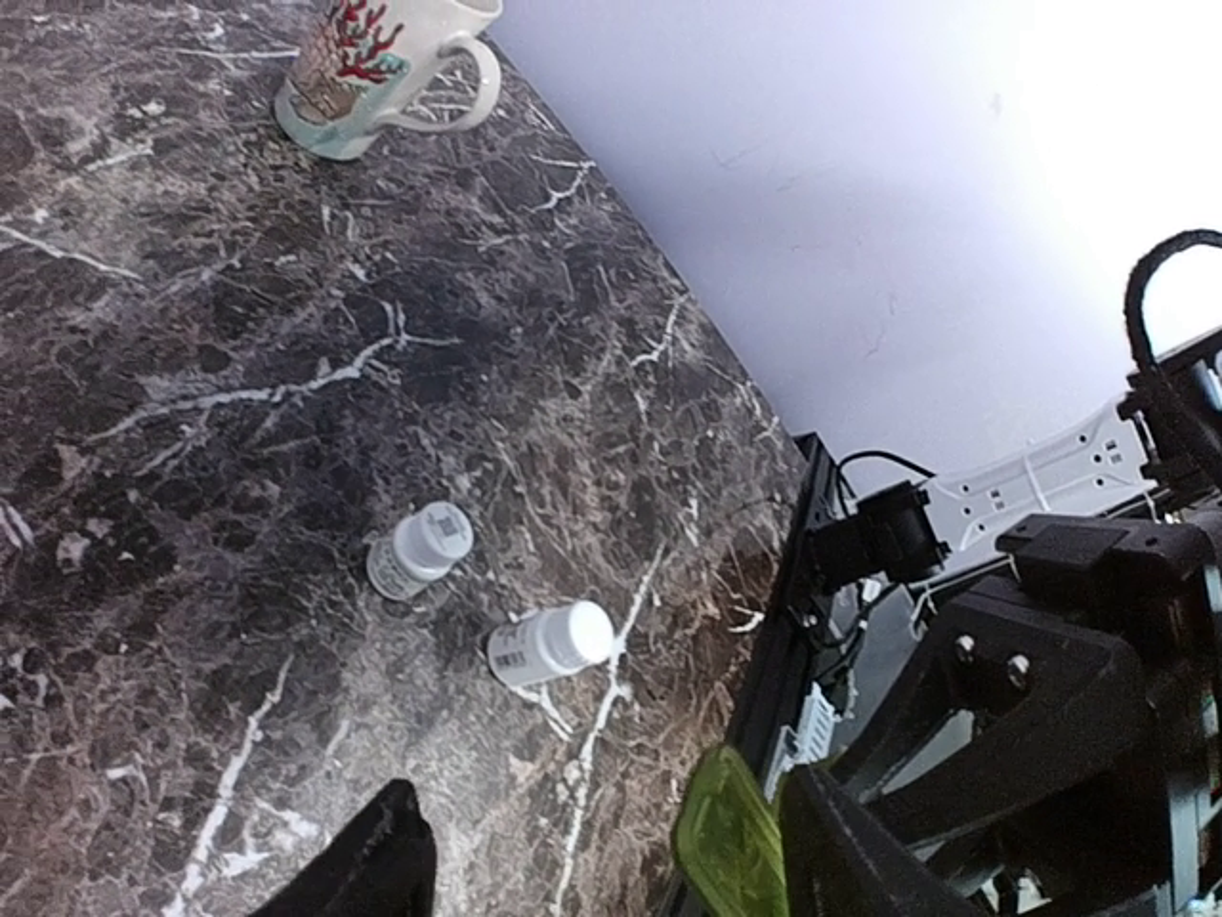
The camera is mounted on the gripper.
### Does a band rising from the image's bottom edge touch the small white bottle at column 430, row 539 before it touches the cream mug?
yes

### Which side edge, right or left, would the cream mug leave the frame through if it took the shortest horizontal path out?
left

### Sweeping your gaze down the frame from its upper edge, which would you notice first, the cream mug or the small white bottle at column 430, row 539?
the cream mug

